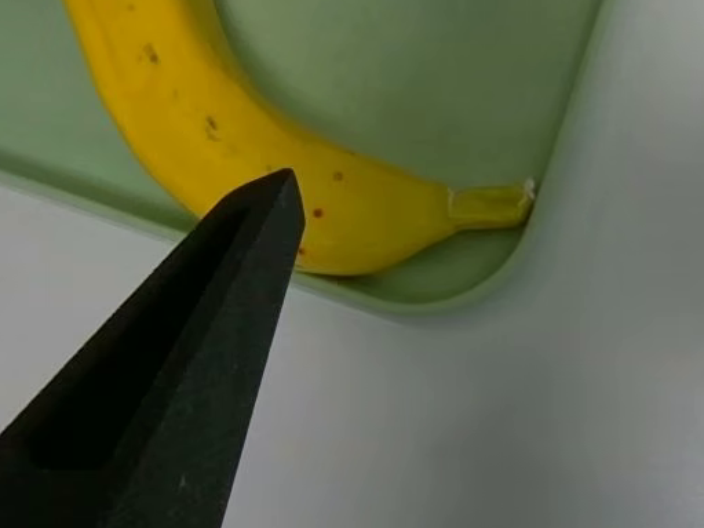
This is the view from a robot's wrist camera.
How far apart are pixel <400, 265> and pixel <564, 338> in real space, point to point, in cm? 4.8 cm.
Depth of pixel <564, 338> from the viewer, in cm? 23.1 cm.
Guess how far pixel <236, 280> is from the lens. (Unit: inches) 4.0 in.
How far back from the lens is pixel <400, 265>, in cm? 24.4 cm.
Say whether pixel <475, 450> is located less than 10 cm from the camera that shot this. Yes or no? No.
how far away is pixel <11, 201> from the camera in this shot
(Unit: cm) 28.4 cm.
